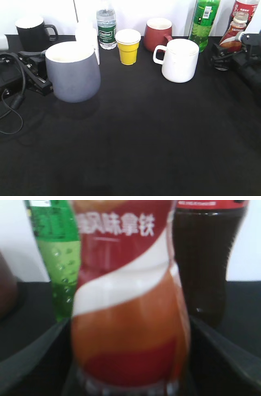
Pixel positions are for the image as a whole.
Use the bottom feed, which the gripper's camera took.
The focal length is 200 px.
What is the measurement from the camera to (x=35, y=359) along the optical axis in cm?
7.4

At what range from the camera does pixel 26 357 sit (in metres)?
0.07

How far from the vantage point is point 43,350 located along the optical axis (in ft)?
0.26
